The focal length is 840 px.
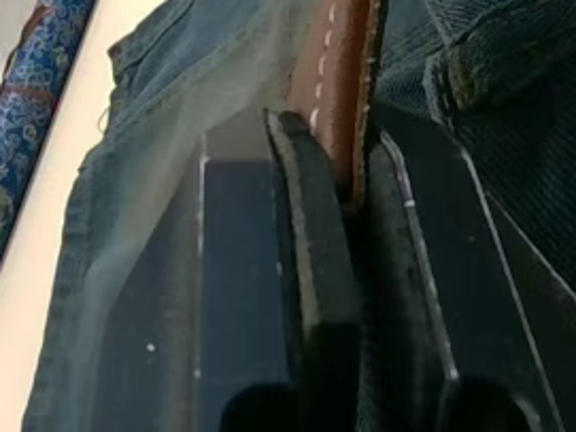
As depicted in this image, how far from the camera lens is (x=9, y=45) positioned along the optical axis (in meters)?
0.719

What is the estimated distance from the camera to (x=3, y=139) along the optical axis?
58.5 centimetres

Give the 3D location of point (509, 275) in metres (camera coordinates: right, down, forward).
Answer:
(0.017, 0.005, 0.067)

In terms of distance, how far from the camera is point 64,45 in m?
0.609

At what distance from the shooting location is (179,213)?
0.071 meters

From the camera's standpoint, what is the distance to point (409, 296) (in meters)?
0.067

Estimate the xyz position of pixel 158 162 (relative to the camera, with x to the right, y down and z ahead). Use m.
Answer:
(-0.058, -0.024, 0.370)

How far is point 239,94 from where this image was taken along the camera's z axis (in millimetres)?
321

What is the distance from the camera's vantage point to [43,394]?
0.388 meters

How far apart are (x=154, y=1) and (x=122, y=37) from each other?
44 mm

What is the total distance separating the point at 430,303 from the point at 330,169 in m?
0.017

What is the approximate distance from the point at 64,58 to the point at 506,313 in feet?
1.930

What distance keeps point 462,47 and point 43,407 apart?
0.306m

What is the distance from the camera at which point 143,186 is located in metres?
0.375

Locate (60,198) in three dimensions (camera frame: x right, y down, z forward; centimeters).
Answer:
(-14.0, -1.1, 50.8)

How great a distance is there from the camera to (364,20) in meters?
0.087

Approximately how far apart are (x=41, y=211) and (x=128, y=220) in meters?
0.184
